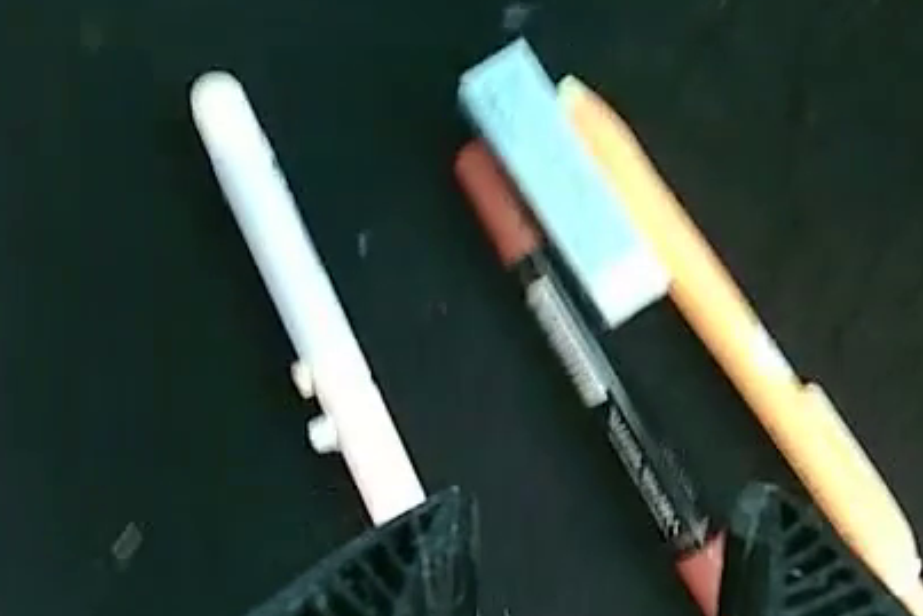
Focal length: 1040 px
1. How far is the dark red pen seen at <601, 401> located from the orange pen seen at <750, 365>? Spell it out.
four centimetres
2. width of the blue eraser seen at <564, 179>? Spell it out.
two centimetres
3. how long is the thing, the blue eraser seen at <564, 179>
Spell it out.
seven centimetres
4. Give the 3D distance separating the white pen seen at <326, 353> and the blue eraser seen at <564, 179>. Spell it out.
seven centimetres
